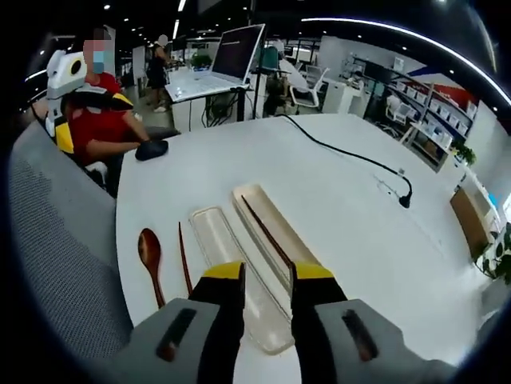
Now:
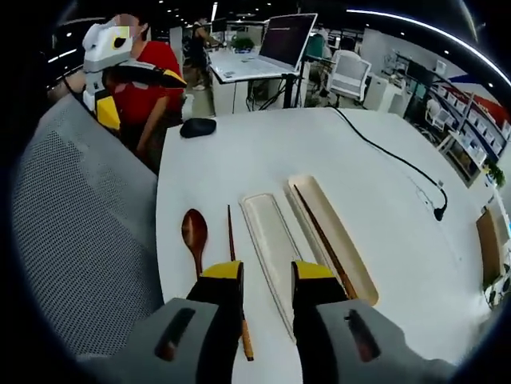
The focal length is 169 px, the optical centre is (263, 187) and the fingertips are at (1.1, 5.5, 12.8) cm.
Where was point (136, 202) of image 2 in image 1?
[97, 226]
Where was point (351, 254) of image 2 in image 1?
[308, 258]
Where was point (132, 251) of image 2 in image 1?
[96, 271]
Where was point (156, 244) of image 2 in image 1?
[118, 264]
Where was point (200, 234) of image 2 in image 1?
[154, 252]
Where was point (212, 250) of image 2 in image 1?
[166, 266]
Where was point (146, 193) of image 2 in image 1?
[106, 217]
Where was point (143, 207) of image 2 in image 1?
[104, 231]
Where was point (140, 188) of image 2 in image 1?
[100, 213]
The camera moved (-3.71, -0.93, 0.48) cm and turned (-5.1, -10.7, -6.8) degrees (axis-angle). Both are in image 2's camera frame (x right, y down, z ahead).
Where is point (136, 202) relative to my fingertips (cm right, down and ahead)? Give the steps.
In image 1: (97, 226)
Lens distortion: too large to triangulate
Depth by eye: about 22.5 cm
Right of the camera: about -21.6 cm
Down from the camera: about 2.6 cm
From the fingertips = (right, down, depth) - fingertips = (-21.6, 2.6, 22.5) - (1.1, 5.5, 12.8) = (-22.7, -2.9, 9.7) cm
Between the fingers? no
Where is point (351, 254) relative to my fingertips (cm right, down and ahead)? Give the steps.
In image 1: (308, 258)
Lens distortion: too large to triangulate
Depth by eye: about 20.6 cm
Right of the camera: about 12.6 cm
Down from the camera: about 9.6 cm
From the fingertips = (right, down, depth) - fingertips = (12.6, 9.6, 20.6) - (1.1, 5.5, 12.8) = (11.5, 4.1, 7.8) cm
Between the fingers? no
